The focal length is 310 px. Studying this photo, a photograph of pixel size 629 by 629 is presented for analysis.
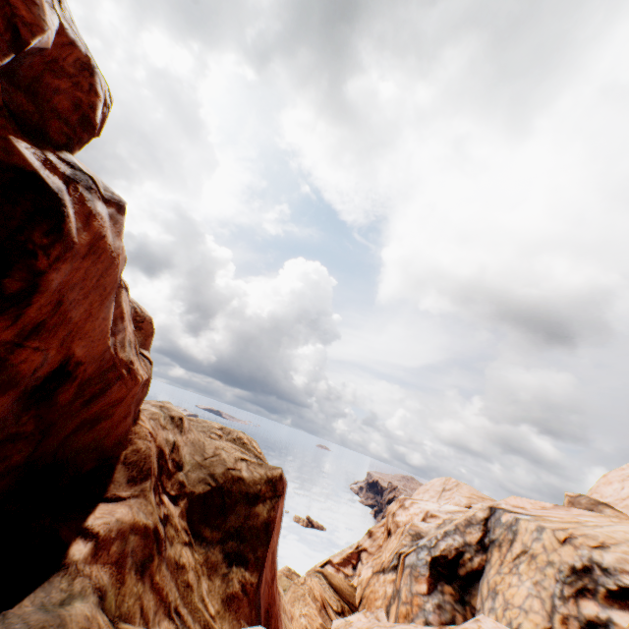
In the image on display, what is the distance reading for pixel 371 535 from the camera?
69812 millimetres

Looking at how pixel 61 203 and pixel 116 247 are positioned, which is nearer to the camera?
pixel 61 203

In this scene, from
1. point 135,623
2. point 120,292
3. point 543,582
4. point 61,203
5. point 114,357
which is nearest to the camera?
point 61,203

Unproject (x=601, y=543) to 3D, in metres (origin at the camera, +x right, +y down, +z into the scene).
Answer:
(14.97, 11.95, 16.38)

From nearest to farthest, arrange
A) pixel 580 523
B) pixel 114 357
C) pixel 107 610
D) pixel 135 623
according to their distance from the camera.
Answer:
pixel 107 610 → pixel 135 623 → pixel 114 357 → pixel 580 523

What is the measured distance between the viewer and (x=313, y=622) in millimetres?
21578

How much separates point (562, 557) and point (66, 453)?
22.7 metres

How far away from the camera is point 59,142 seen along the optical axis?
17.9ft

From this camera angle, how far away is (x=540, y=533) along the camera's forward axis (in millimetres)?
18000

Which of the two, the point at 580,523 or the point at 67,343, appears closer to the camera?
the point at 67,343

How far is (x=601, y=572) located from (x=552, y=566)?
199 centimetres

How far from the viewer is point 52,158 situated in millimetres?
4891

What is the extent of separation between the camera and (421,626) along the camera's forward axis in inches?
725

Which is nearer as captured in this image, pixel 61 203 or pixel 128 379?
pixel 61 203

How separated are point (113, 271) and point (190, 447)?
9.05 meters

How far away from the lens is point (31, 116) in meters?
4.72

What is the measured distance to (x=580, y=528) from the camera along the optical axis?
1798 cm

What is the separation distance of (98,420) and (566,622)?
70.1 feet

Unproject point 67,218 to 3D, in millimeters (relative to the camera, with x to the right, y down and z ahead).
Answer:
(-3555, -1378, 4523)

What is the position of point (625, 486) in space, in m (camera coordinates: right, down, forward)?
(36.44, 20.21, 36.84)

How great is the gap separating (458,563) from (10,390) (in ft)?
88.0

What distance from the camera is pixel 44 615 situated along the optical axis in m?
4.08

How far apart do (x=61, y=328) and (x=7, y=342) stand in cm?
87
